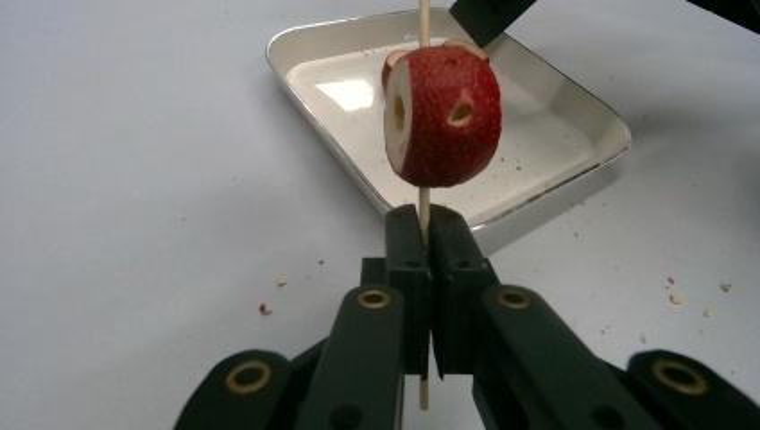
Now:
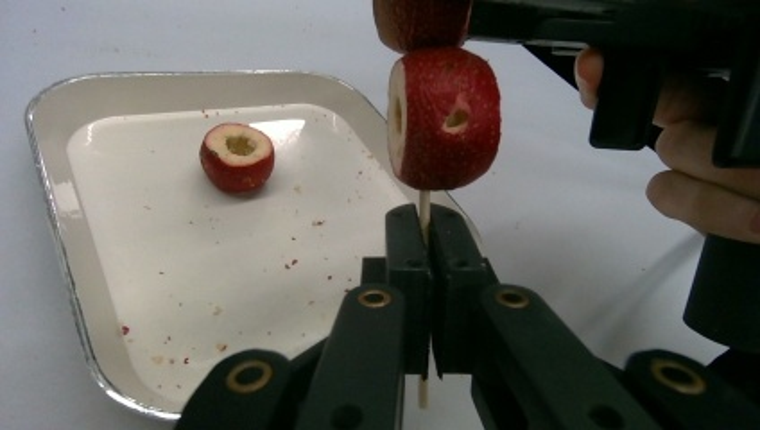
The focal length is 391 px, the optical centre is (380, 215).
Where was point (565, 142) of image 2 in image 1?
[675, 46]
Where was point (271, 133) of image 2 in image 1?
hidden
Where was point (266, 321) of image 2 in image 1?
[466, 190]
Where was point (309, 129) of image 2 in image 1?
hidden
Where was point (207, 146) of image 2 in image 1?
[390, 67]
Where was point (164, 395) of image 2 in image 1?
hidden
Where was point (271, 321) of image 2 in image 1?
[469, 190]
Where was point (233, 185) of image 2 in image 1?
hidden
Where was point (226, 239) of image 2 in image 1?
hidden
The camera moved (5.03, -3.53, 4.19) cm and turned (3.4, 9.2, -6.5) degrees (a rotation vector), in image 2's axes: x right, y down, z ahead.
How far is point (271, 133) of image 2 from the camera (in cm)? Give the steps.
Match in image 1: hidden, so can't triangulate
Depth ≈ 20.1 cm
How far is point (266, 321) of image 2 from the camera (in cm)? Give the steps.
Match in image 1: (466, 190)
Lens distortion: small
Without the rotation = (466, 190) rotated by (-3.4, -9.2, 6.5) degrees = (403, 220)
Parallax in x = 403 − 266 = 137 px
Pixels from centre = 403 − 380 = 23 px
Depth = (focal length × move right − pixels from centre × move ahead) ÷ parallax = (391 × 5.03 − 23 × 4.19) ÷ 137 = (1966.73 − 96.37) ÷ 137 = 1870.36 ÷ 137 = 13.7 cm
